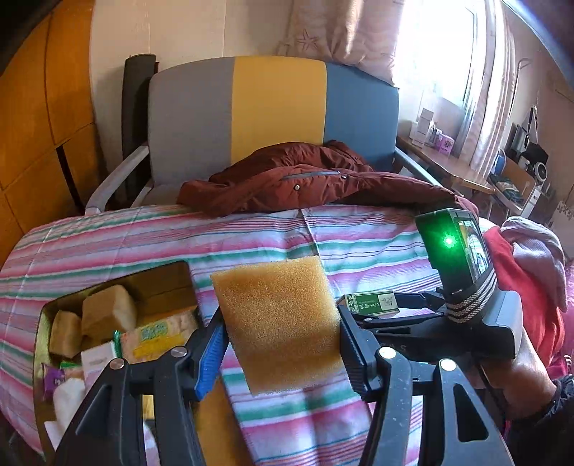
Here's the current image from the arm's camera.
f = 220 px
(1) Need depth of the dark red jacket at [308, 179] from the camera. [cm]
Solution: Approximately 39.6 centimetres.
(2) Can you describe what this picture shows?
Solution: A gripper is over a bed with a striped cover, with a box of assorted items on the left, a dark red jacket near the headboard and a person's hand by a black device on the right.
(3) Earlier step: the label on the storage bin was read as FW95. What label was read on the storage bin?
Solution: FW95
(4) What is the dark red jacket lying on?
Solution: It is lying on the bed, near the headboard.
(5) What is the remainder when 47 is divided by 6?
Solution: The remainder is 5.
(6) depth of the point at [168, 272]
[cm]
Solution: Approximately 25.1 centimetres.
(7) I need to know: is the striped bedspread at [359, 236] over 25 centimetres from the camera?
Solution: Yes.
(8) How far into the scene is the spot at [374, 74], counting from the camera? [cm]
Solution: Approximately 66.6 centimetres.
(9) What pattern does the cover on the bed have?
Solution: It has stripes in several colours, including pink, white and green.
